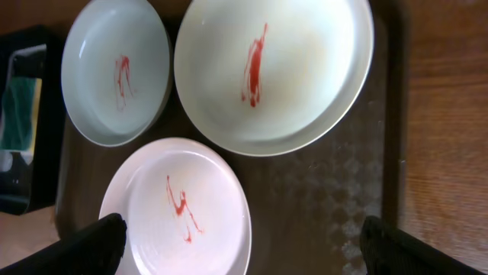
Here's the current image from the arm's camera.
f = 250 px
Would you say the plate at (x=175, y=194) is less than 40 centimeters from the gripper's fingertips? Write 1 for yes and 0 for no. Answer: 1
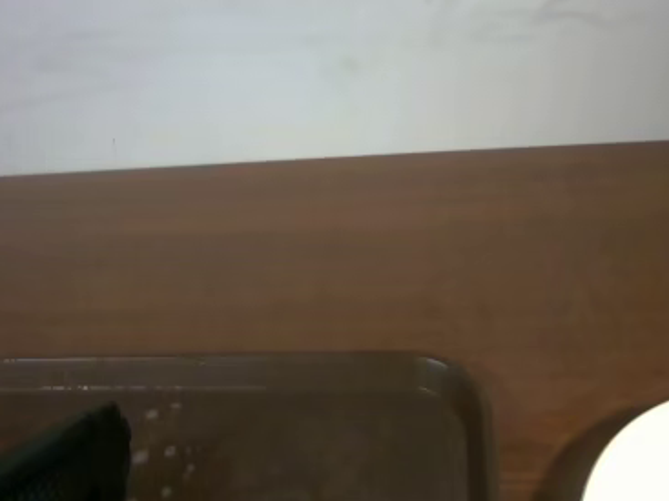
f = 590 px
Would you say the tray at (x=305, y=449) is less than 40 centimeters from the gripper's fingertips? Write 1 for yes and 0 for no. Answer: 1
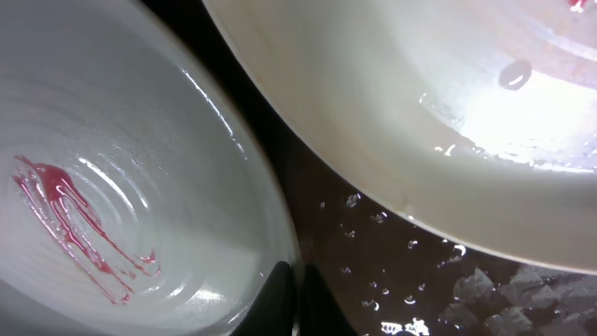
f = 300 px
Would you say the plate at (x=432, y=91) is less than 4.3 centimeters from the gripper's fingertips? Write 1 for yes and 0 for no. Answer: 0
